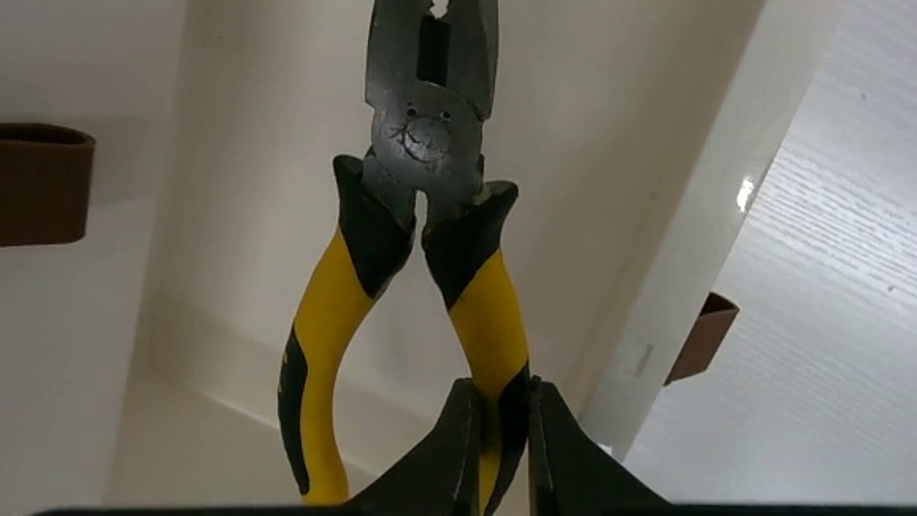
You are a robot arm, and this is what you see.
The gripper is, relative to the open white drawer at x=286, y=275 in this image, on the right.
In image terms, the vertical direction the open white drawer at x=286, y=275 must move to reach the yellow-handled pliers at x=425, y=140 is up.
Taking the yellow-handled pliers at x=425, y=140 as reference, the open white drawer at x=286, y=275 appears on the left side in the photo.
The depth of the yellow-handled pliers at x=425, y=140 relative to the open white drawer at x=286, y=275, from the camera's perspective: closer.
